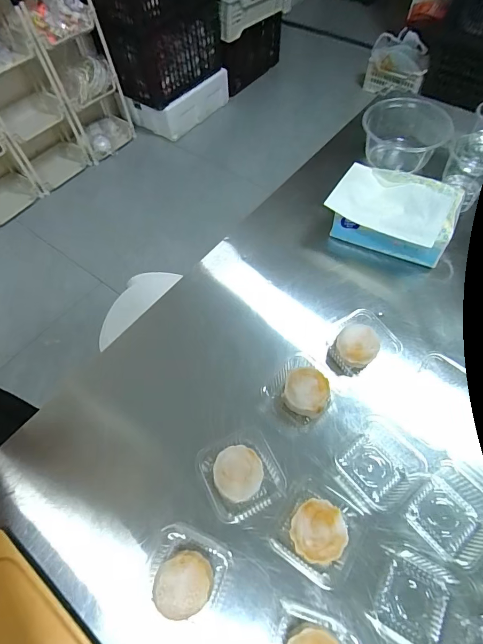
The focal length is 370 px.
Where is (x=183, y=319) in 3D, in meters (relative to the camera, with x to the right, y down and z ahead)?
(-0.246, -0.012, 1.591)

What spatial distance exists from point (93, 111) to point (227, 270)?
104.1 cm

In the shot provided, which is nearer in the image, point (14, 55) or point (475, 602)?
point (475, 602)

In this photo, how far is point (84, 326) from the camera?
153.3 cm

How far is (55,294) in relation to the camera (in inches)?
62.78

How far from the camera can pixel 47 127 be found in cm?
175.2

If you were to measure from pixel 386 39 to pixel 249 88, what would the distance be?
0.766 meters

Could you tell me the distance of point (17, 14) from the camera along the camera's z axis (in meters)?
1.361

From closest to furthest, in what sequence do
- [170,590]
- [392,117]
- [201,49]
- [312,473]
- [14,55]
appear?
[170,590] < [312,473] < [392,117] < [14,55] < [201,49]

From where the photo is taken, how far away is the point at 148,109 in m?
1.850

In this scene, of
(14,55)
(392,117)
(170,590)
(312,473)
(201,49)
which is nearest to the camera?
(170,590)

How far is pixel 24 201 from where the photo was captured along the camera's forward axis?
1762 millimetres

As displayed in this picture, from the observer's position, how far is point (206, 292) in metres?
1.582

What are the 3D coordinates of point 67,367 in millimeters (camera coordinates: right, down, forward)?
(-687, 180, 1473)

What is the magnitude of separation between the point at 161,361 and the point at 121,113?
4.287 feet

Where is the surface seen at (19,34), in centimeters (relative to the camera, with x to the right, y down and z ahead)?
(-84.1, -108.9, 141.9)

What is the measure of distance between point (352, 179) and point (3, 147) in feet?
5.349

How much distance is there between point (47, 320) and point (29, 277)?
23.6 centimetres

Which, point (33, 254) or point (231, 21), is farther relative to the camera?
point (231, 21)

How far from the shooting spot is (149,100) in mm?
1824

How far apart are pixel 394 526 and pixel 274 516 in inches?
3.92

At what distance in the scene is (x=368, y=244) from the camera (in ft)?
1.527

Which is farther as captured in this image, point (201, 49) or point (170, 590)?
point (201, 49)
